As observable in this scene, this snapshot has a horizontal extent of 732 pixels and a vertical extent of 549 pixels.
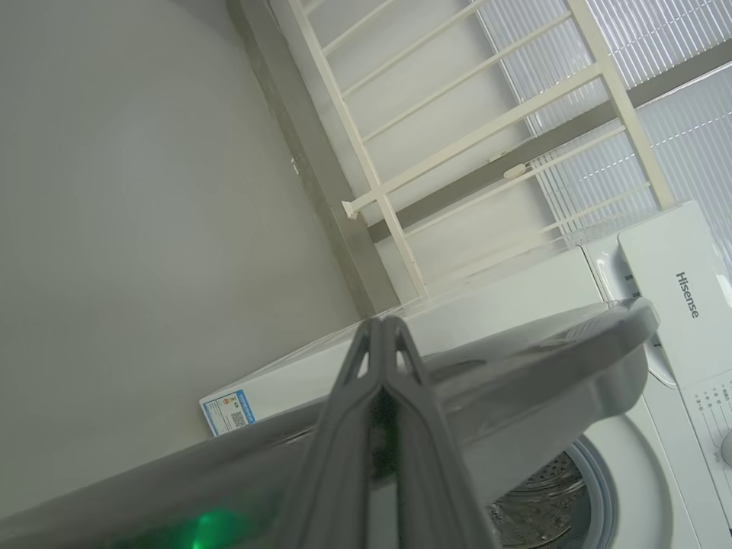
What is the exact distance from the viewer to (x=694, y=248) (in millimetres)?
403

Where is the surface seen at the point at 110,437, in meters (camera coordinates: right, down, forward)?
(-0.406, 0.260, 0.583)

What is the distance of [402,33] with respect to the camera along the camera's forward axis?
1.394m

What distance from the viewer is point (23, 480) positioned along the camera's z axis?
47.1cm

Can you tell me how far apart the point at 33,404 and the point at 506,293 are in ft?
2.206

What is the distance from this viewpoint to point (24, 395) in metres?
0.515

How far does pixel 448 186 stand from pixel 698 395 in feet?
3.505

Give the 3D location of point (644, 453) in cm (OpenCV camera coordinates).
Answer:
(35.3, 22.6, 43.4)

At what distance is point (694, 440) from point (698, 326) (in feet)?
0.499

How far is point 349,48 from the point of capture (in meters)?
1.463

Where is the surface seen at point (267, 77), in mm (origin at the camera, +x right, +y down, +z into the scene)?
(-366, -733, 1426)

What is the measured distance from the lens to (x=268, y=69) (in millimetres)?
1414

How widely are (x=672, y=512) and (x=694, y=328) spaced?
0.253 m

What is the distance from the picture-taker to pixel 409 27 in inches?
54.44

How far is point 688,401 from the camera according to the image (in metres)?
0.425

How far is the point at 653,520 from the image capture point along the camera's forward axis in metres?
0.440
